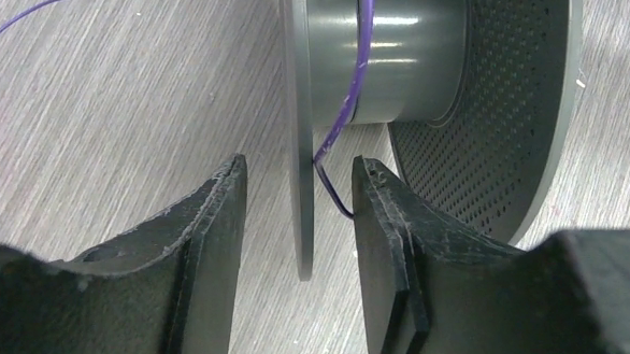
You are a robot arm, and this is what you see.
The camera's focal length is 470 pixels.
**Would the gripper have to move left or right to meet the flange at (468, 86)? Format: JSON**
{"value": "right"}

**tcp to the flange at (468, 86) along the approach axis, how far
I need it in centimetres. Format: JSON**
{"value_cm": 3.4}

